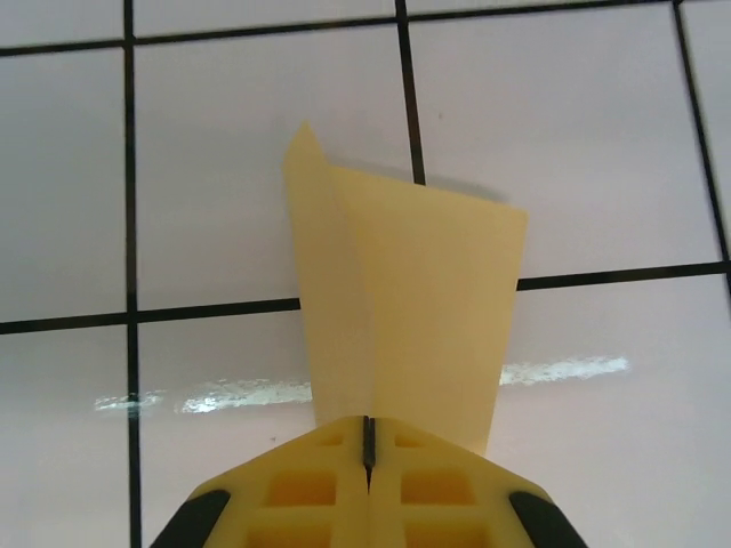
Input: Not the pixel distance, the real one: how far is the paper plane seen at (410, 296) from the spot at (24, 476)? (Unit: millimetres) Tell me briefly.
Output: About 136 mm.
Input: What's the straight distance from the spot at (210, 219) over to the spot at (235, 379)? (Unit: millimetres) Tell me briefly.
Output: Around 54 mm.
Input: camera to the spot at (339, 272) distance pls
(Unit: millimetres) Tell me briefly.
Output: 145 mm.
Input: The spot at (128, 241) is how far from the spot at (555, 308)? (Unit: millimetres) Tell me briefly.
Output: About 145 mm apart.
